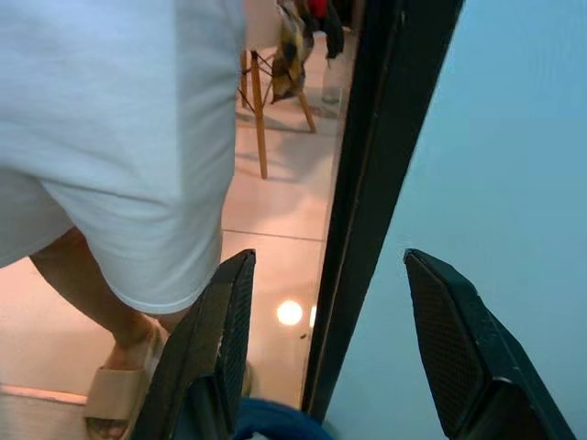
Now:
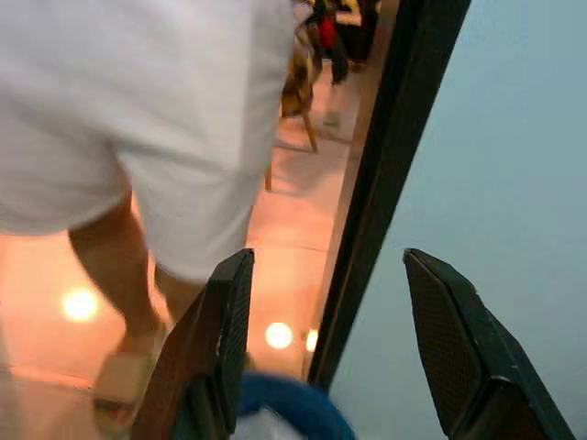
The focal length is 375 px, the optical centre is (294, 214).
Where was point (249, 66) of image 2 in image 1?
[182, 63]
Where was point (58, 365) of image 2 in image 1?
[43, 382]
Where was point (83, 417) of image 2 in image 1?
[72, 438]
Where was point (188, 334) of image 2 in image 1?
on the gripper
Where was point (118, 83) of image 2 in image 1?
out of view
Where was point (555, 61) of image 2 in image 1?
out of view
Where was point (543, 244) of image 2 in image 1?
out of view
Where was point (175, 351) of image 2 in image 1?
on the gripper
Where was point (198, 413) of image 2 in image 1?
on the gripper
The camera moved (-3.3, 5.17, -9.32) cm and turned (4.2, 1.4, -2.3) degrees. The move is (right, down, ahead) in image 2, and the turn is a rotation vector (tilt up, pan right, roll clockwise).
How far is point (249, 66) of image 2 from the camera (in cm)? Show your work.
Match in image 1: (182, 63)
Lens distortion: small
With the camera's turn undone = (182, 63) rotated by (-4.2, -1.4, 2.3) degrees = (181, 89)
Parallax in x = 181 - 249 = -68 px
Pixels from centre = 181 - 294 = -113 px
Depth = (focal length * move right - pixels from centre * move ahead) / parallax = (375 * (-3.3) - (-113) * (-9.32)) / (-68) = (-1237.5 - 1053.16) / (-68) = -2290.66 / (-68) = 33.7 cm
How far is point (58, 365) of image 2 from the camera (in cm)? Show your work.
Match in image 1: (43, 382)
Lens distortion: small
With the camera's turn undone = (43, 382) rotated by (-4.2, -1.4, 2.3) degrees = (13, 408)
Parallax in x = 13 - 58 = -45 px
Pixels from centre = 13 - 294 = -281 px
Depth = (focal length * move right - pixels from centre * move ahead) / parallax = (375 * (-3.3) - (-281) * (-9.32)) / (-45) = (-1237.5 - 2618.92) / (-45) = -3856.42 / (-45) = 85.7 cm
